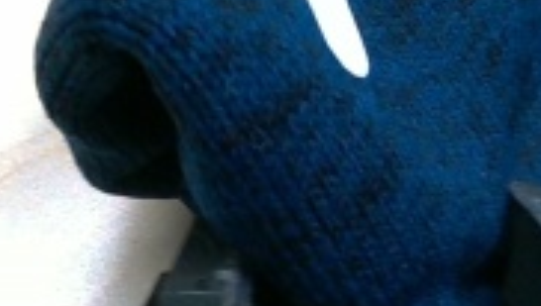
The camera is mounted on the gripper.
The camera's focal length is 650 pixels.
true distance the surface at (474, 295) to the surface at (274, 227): 31mm
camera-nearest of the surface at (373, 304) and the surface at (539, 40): The surface at (373, 304)
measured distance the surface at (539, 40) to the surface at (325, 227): 54mm
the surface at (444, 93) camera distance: 91mm
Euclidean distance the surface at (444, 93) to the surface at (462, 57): 7mm
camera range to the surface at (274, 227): 78mm
